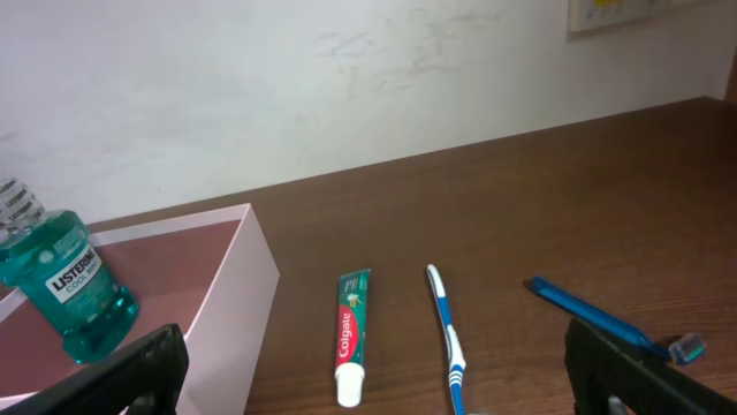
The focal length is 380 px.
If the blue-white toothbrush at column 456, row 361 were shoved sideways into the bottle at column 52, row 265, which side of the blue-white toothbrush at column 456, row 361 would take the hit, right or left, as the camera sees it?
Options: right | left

left

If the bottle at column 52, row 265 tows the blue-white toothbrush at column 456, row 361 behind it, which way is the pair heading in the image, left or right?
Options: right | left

left

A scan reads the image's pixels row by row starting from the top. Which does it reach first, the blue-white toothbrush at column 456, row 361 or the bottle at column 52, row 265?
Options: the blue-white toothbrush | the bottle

the bottle

